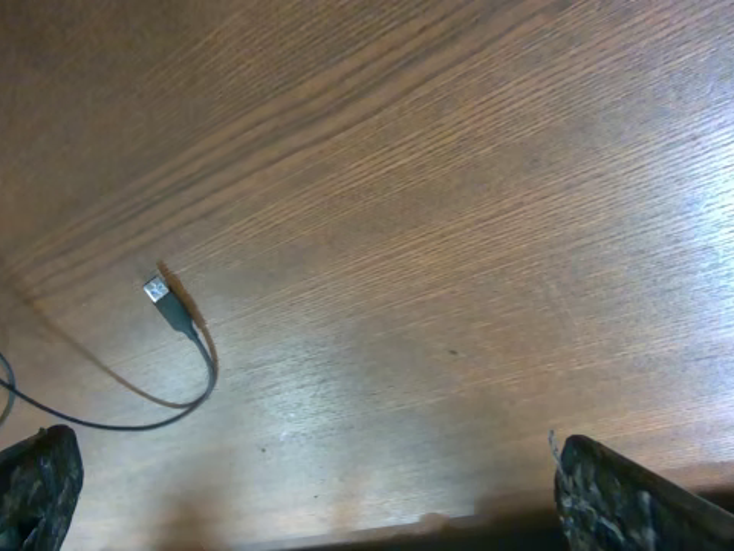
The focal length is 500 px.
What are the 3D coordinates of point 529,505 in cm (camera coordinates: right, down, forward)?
(11.6, 16.5, 36.6)

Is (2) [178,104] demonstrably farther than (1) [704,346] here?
No

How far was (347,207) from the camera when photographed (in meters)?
0.262

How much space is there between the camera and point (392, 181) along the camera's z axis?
0.820 feet

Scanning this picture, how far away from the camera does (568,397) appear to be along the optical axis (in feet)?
1.003

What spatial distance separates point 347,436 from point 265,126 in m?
0.227

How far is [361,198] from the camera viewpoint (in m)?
0.258

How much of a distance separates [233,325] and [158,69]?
6.30 inches

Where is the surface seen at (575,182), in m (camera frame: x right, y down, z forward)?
(0.095, -0.043, 0.236)

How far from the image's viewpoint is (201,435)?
0.394 metres

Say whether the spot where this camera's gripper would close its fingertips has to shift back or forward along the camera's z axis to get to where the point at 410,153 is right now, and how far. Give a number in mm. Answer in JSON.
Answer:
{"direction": "forward", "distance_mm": 147}

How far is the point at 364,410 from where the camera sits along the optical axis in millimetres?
344

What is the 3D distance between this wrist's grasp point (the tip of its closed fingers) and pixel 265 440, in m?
0.310

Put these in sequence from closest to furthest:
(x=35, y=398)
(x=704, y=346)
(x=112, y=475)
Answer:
(x=704, y=346), (x=35, y=398), (x=112, y=475)

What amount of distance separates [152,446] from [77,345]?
115mm

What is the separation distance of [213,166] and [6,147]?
135 mm

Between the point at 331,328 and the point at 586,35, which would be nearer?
the point at 586,35

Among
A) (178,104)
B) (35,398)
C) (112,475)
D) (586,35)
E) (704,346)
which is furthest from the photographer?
(112,475)

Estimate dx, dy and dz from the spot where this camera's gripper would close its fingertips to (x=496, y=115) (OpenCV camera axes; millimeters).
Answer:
(66, -106, 131)

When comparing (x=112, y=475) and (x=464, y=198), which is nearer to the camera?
(x=464, y=198)

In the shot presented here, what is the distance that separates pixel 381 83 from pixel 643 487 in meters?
0.194

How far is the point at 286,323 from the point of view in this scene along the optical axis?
0.313m

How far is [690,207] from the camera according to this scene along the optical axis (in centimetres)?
23.4

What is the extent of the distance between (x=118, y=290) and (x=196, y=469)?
18.9 centimetres

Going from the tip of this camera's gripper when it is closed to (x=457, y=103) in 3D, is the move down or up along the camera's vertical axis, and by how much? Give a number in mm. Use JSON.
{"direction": "up", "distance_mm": 111}

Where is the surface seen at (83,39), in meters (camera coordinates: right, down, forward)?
(-0.143, -0.119, 0.236)

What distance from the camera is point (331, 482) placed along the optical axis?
0.395 meters
